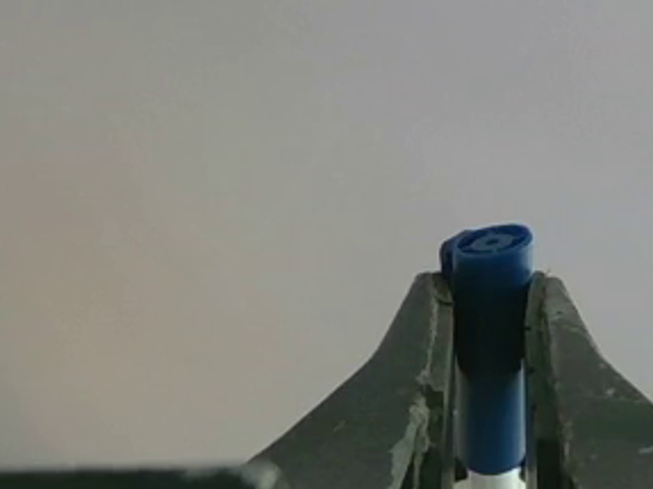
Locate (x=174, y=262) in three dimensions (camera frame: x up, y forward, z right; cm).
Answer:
(-1.4, 88.3, -12.6)

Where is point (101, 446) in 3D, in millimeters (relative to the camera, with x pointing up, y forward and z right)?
(-171, 902, -187)

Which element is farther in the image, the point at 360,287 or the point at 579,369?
the point at 360,287

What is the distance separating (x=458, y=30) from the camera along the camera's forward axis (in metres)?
0.85

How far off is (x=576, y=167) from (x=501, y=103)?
8.8 cm

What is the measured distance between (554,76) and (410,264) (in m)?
0.21

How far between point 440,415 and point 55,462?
2.808 ft

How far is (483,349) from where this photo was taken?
14.5 cm

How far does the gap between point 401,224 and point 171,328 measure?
0.711 ft

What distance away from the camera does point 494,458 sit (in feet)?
0.52

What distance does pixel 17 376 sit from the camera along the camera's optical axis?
0.90 metres

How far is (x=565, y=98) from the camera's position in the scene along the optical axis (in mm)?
848

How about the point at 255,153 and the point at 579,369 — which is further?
the point at 255,153

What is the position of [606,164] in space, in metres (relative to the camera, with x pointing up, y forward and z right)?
(0.071, 0.851, 0.250)

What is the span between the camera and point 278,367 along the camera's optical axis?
0.89 meters

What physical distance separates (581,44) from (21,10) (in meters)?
0.48

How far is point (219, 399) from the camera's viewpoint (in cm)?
89.2

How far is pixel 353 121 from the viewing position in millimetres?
862

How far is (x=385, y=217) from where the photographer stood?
2.848 feet

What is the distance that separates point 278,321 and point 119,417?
157 millimetres
